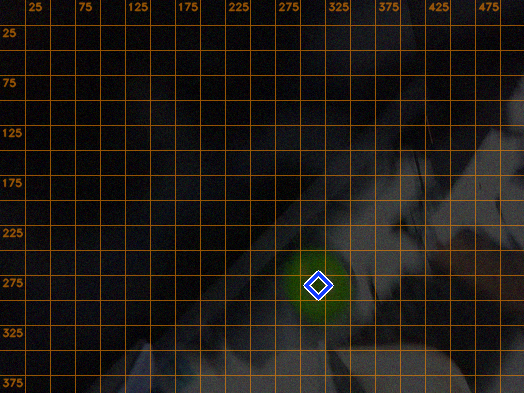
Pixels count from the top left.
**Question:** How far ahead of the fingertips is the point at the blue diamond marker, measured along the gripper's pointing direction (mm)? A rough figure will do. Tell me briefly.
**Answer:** Something like 270 millimetres.

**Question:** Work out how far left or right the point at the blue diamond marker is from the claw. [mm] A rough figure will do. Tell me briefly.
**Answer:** From here, 66 millimetres right.

